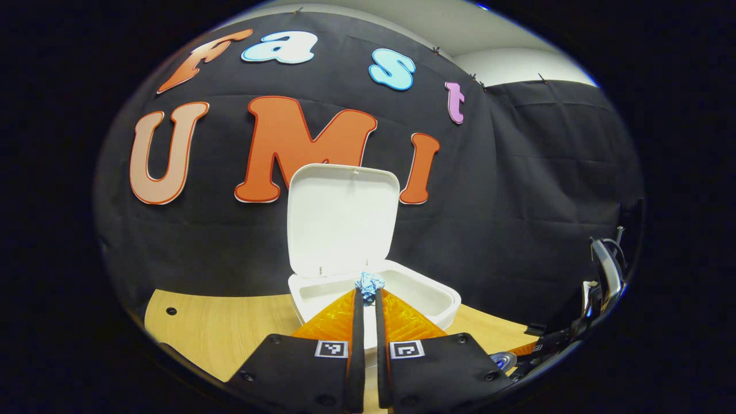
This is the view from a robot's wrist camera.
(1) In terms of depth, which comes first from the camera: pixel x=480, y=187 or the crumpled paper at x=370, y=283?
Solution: Pretty sure it's the crumpled paper at x=370, y=283.
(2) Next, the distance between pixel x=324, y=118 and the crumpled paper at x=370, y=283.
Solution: approx 45.8 centimeters
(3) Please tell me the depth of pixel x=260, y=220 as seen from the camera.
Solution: It's roughly 41.0 centimeters from the lens.
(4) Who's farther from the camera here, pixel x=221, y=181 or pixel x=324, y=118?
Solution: That's pixel x=324, y=118.
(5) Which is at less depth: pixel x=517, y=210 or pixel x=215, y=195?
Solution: It looks like pixel x=215, y=195 is nearer.
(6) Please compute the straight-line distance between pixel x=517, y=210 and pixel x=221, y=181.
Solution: The distance is about 95.3 centimeters.
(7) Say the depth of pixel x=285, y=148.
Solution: Around 39.4 centimeters.
